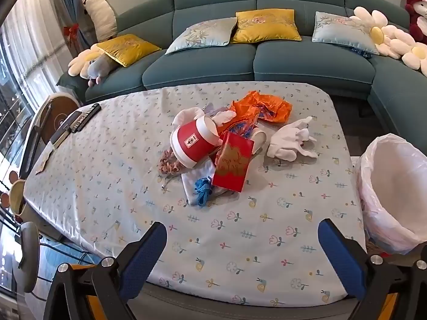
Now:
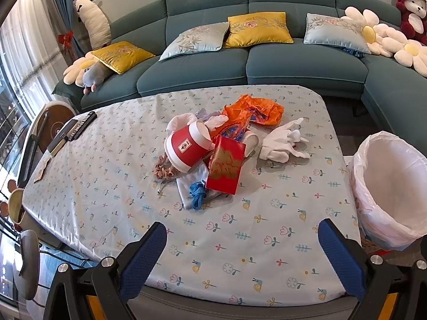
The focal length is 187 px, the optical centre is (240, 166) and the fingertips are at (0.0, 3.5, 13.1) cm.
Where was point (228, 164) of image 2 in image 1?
[235, 161]
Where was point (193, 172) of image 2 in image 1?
[198, 167]
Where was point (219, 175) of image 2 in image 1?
[226, 172]
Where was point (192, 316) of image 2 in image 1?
[193, 315]
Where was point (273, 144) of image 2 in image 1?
[281, 142]
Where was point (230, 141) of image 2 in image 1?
[238, 138]
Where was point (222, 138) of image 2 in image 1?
[230, 134]
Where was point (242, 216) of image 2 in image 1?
[248, 214]
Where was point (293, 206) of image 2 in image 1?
[299, 206]
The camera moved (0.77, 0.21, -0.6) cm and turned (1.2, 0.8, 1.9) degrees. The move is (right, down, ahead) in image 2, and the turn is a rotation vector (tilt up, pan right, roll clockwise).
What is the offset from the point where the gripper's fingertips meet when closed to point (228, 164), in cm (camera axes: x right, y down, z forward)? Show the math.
Same point in image 1: (235, 161)
Lens distortion: small
Without the rotation = (235, 161) rotated by (-1.2, -0.8, -1.9) degrees = (232, 165)
Disparity in x = 232 − 228 = 4 px, too small to triangulate
Depth by eye ≈ 31.4 cm
Right of the camera = (x − centre x) × depth / focal length = (228 − 240) × 31.4 / 187 = -2.0 cm
Down from the camera = (y − centre y) × depth / focal length = (164 − 166) × 31.4 / 187 = -0.3 cm
Offset = (right, down, depth) − fingertips = (-2.0, -0.3, 31.4) − (0.0, 3.5, 13.1) = (-2.0, -3.8, 18.3) cm
If I closed now, would that point be between the fingertips? no
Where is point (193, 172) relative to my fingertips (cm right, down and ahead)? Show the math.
Same point in image 1: (198, 167)
Lens distortion: small
Without the rotation = (198, 167) rotated by (-1.2, -0.8, -1.9) degrees = (195, 172)
Disparity in x = 195 − 193 = 2 px, too small to triangulate
Depth by eye ≈ 36.4 cm
Right of the camera ≈ -9.5 cm
Down from the camera ≈ 1.1 cm
Offset = (right, down, depth) − fingertips = (-9.5, 1.1, 36.4) − (0.0, 3.5, 13.1) = (-9.5, -2.4, 23.3) cm
If I closed now, would that point be between the fingertips? no
